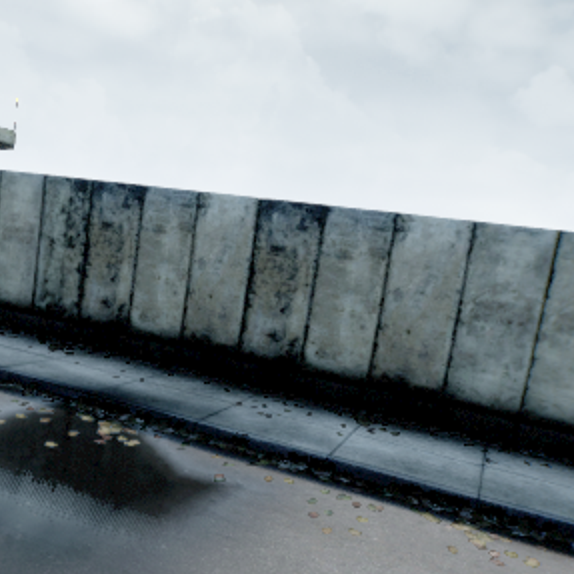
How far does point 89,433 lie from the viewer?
8.21 meters

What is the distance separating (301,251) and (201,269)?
1995 mm

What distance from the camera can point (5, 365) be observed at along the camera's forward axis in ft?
33.8

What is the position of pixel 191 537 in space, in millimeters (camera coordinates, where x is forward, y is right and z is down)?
(5789, -918, 2372)

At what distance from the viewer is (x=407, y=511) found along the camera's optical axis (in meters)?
7.47

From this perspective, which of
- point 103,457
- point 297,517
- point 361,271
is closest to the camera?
point 297,517

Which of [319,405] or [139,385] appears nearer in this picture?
[139,385]

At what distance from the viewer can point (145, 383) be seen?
35.1ft

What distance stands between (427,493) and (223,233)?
242 inches

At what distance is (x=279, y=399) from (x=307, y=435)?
6.66ft

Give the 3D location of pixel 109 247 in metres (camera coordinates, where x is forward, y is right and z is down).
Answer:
(12.79, -3.67, -0.77)

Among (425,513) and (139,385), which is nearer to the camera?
(425,513)

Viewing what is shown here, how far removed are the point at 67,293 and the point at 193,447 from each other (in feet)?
20.3

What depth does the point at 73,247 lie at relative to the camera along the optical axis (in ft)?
42.9

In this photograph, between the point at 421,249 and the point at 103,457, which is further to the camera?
the point at 421,249

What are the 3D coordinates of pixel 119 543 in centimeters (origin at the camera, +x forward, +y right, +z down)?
(541, -151, 230)

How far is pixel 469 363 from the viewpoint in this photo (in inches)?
421

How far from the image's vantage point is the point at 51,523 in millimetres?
5531

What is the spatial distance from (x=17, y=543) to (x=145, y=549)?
3.61 feet

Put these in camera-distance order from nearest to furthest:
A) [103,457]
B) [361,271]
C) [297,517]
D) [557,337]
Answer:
1. [297,517]
2. [103,457]
3. [557,337]
4. [361,271]

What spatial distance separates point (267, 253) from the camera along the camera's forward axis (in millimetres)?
11756

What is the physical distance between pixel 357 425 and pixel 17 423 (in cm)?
520

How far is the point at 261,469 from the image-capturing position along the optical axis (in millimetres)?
8004
